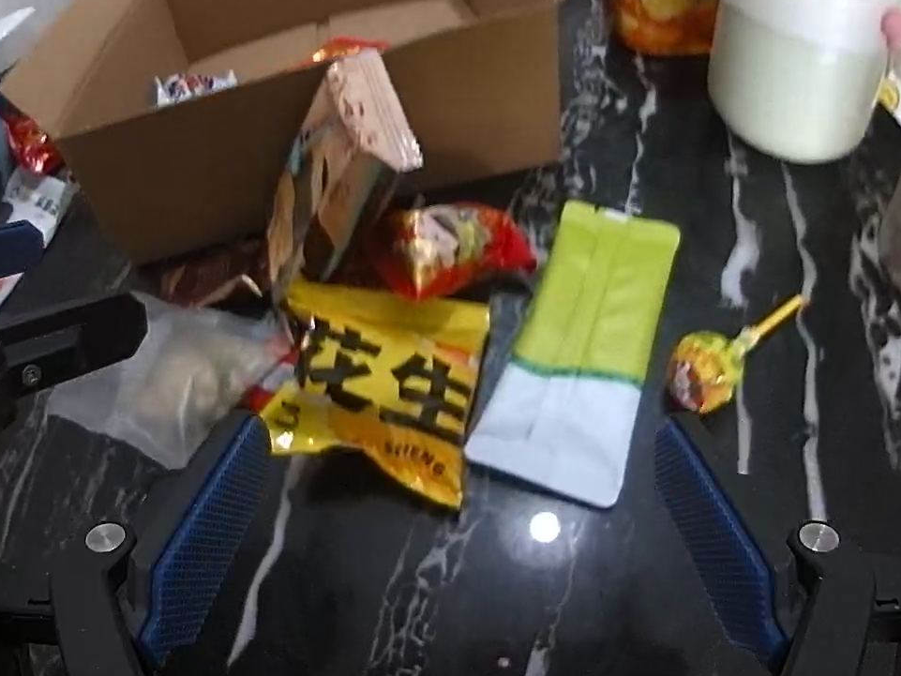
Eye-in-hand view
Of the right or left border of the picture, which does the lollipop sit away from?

left

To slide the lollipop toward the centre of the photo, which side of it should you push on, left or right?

right

